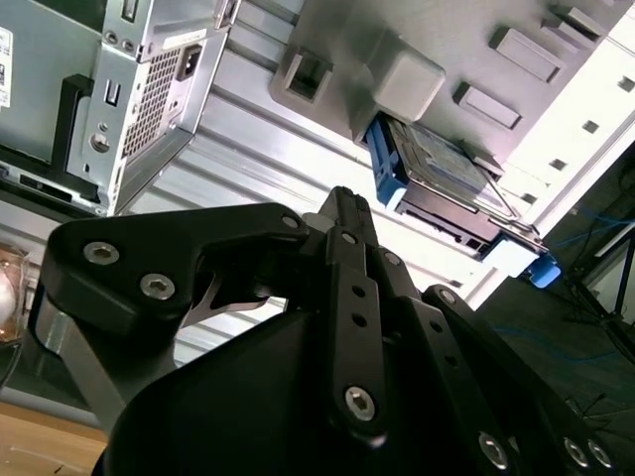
<question>the depth at the point at column 624, row 124?
(A) 120 mm
(B) 342 mm
(C) 576 mm
(D) 202 mm</question>
<answer>(B)</answer>
<question>Is it the case that the point at column 544, row 163 lies farther from the camera than the point at column 337, row 335?
(A) No
(B) Yes</question>
<answer>(B)</answer>
<question>depth of the point at column 40, row 72 relative to the point at column 383, row 416, how much more
(A) 120 mm
(B) 171 mm
(C) 243 mm</question>
<answer>(A)</answer>
<question>Find the depth of the point at column 538, row 52.
(A) 160 mm
(B) 298 mm</question>
<answer>(B)</answer>
<question>The point at column 491, row 245 — depth?
(A) 230 mm
(B) 146 mm</question>
<answer>(A)</answer>
<question>I want to know how far the point at column 624, row 124 is from the point at column 544, row 163.
(A) 69 mm
(B) 35 mm</question>
<answer>(A)</answer>
